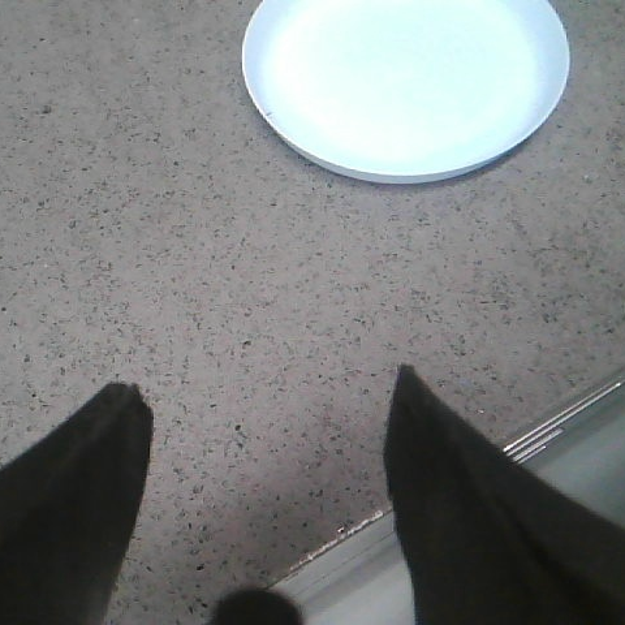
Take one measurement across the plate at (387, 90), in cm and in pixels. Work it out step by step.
True size ≈ 17.1 cm
Edge pixels: (249, 91), (563, 91)
Apparent size = 563 - 249 = 314 px
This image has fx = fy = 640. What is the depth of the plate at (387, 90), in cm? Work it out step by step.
Distance from the camera = focal length * true size / apparent size = 640 * 17.1 / 314 = 34.9 cm
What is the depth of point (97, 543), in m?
0.096
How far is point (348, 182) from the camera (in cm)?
34.9
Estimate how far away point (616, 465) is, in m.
0.267
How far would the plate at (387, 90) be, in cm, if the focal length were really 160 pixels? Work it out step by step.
Distance from the camera = focal length * true size / apparent size = 160 * 17.1 / 314 = 8.7 cm
